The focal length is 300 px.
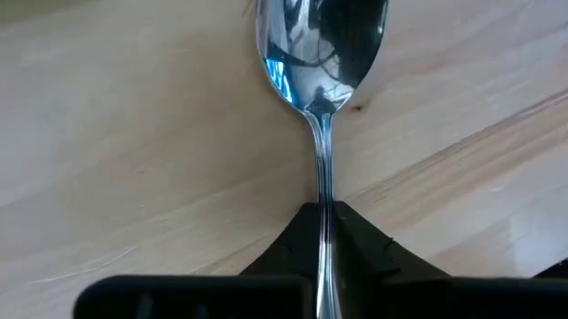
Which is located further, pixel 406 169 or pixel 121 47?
pixel 406 169

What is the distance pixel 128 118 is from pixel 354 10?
0.07 meters

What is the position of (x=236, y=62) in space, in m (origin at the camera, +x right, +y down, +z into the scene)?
(-0.014, -0.027, 0.084)

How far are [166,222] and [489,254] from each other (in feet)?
0.42

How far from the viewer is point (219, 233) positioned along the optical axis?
96 mm

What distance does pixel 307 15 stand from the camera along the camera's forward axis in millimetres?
81

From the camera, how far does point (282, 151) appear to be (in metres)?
0.09

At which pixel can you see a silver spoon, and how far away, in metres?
(319, 51), 0.083 metres

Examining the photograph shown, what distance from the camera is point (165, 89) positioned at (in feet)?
0.27

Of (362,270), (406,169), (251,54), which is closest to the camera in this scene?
(362,270)

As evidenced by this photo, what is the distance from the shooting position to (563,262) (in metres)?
0.13

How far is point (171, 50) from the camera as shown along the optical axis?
80 mm

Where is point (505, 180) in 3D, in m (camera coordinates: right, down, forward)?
(0.087, 0.008, 0.114)

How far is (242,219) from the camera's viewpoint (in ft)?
0.32

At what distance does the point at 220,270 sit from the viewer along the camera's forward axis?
10.0 centimetres

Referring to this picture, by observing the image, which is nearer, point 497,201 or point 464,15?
point 464,15

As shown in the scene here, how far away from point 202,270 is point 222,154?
0.04 meters
